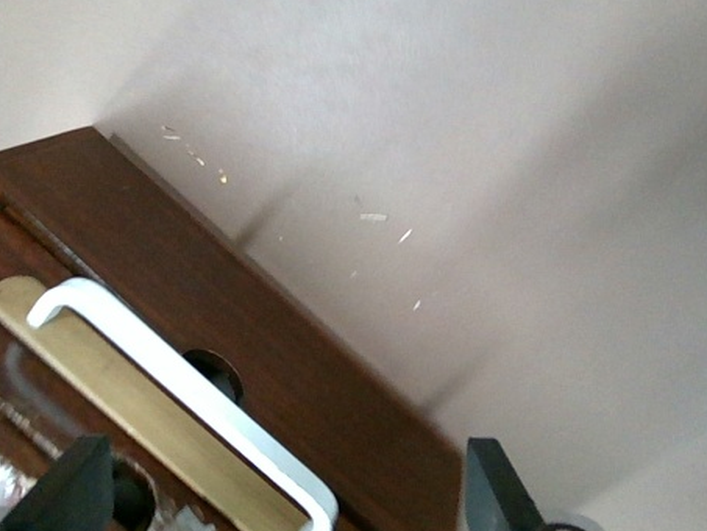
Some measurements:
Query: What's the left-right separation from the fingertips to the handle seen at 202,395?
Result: 4.3 centimeters left
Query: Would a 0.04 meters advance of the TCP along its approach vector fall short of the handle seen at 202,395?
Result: yep
